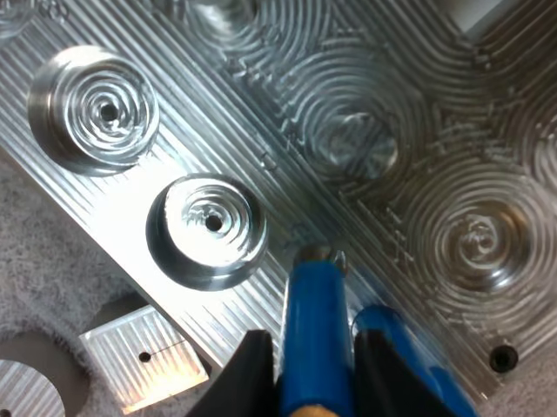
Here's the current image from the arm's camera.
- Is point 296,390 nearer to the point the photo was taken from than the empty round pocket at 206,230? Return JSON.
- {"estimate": true}
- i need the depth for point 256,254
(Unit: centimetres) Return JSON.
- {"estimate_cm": 18.0}
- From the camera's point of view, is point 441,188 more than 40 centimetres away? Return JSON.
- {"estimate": false}
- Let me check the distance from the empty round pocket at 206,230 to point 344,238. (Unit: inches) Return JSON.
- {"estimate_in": 1.8}
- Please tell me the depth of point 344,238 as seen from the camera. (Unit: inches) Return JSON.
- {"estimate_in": 7.0}
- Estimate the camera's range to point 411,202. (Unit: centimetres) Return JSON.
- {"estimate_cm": 17.7}
